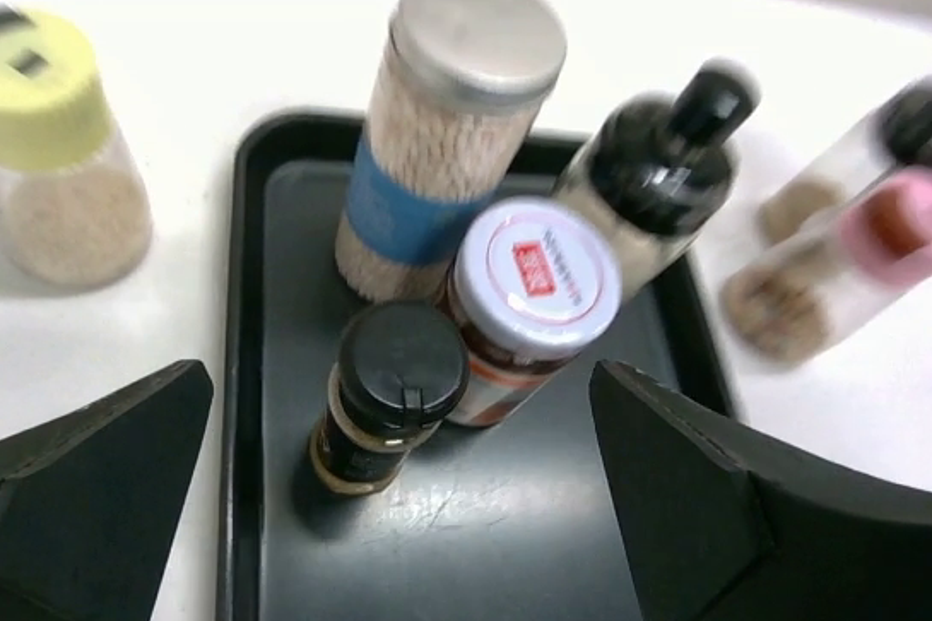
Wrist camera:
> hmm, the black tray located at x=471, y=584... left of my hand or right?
Right
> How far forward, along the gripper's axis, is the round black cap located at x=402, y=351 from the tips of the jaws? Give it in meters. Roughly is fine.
Roughly 0.03 m
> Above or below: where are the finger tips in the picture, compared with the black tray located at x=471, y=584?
Above
